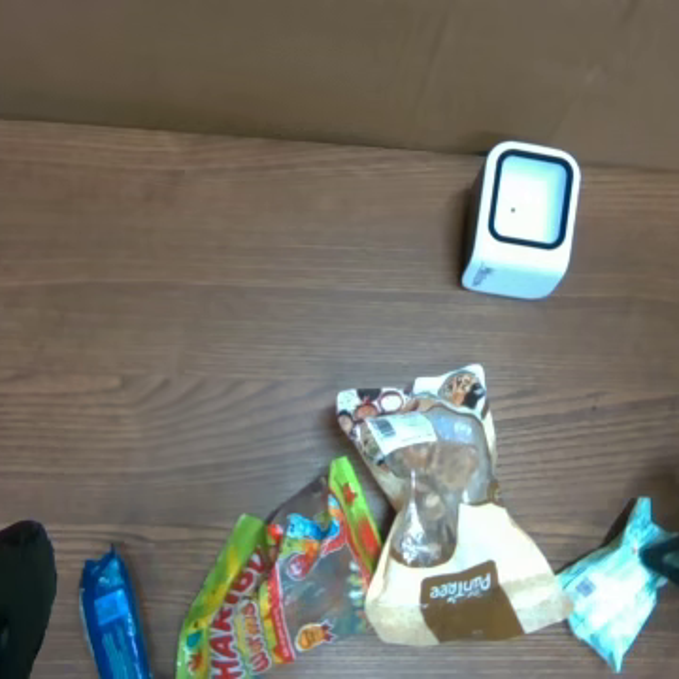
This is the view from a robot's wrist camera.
Input: Which way should the gripper drift, right or left, to bump into the snack pouch at (464, 585)?
Output: right
Input: Sweeping a ruler's edge bottom-to-top across the picture, which object does it meet first, the snack pouch at (464, 585) or the white barcode scanner at (527, 185)?
Output: the snack pouch
